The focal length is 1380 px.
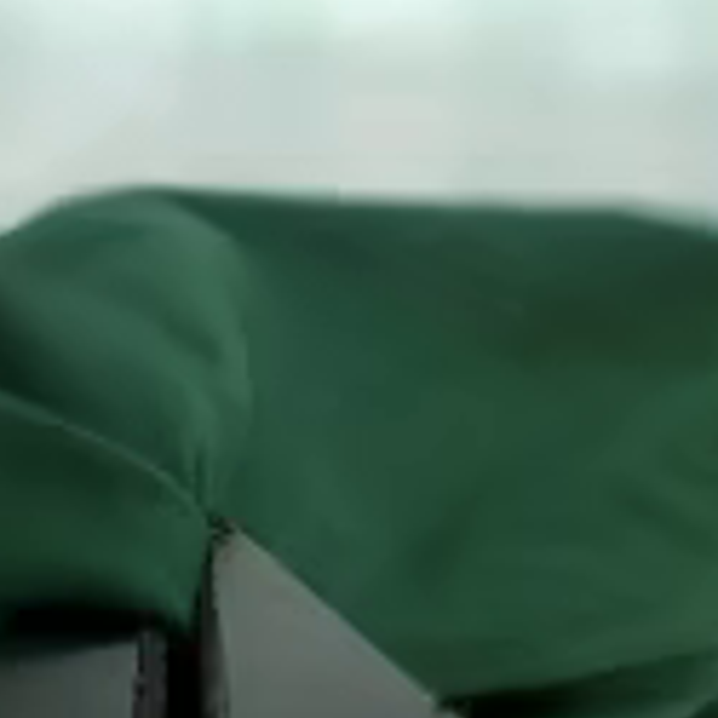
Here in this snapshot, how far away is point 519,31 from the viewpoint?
35.4 centimetres

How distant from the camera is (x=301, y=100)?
0.315 meters

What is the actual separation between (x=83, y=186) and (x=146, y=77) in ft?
0.093

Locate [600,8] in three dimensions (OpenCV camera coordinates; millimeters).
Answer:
(63, -92, 370)

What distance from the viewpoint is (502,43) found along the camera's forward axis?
0.350 meters

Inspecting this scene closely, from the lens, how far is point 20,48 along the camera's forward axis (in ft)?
0.900

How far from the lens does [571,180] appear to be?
365 millimetres

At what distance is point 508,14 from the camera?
351 millimetres

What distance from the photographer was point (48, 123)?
27.8cm

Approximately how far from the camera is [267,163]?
12.19 inches

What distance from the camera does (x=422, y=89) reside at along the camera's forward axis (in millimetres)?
335

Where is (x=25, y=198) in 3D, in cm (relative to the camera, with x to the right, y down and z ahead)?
(-6.7, -3.3, 27.5)

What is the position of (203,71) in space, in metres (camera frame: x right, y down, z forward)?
(-0.034, -0.063, 0.300)
